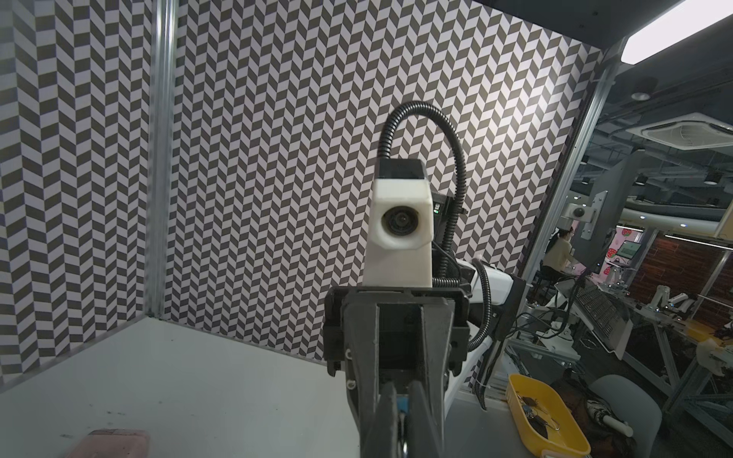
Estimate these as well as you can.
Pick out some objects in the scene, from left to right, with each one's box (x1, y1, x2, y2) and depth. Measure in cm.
yellow plastic bin: [506, 374, 591, 458], 68.2 cm
black keyboard: [576, 285, 625, 340], 66.6 cm
gray chair: [589, 374, 662, 458], 91.4 cm

